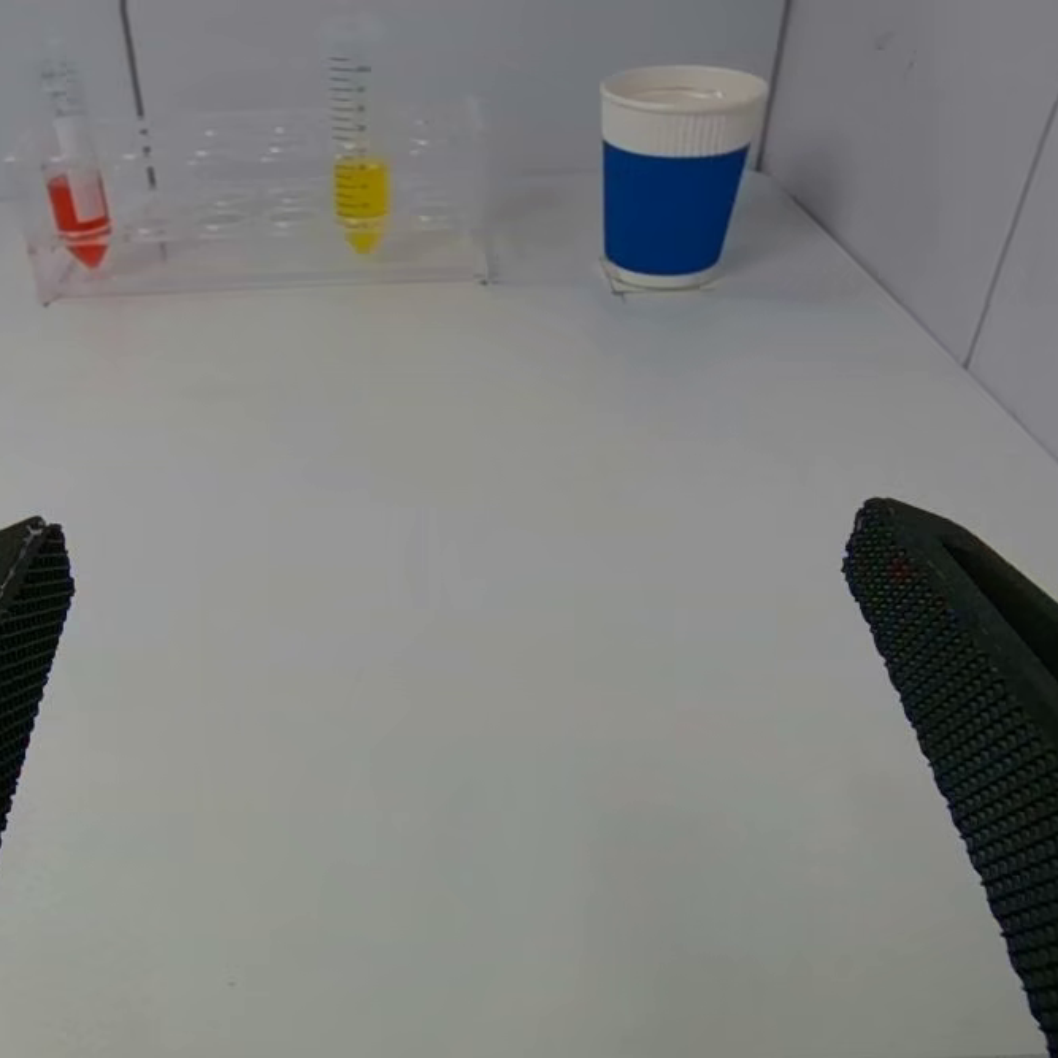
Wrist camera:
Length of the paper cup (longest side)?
I make the paper cup about 10.8 cm.
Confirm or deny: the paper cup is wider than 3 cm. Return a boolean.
true
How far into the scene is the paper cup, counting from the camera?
The paper cup sits about 45.7 cm away.
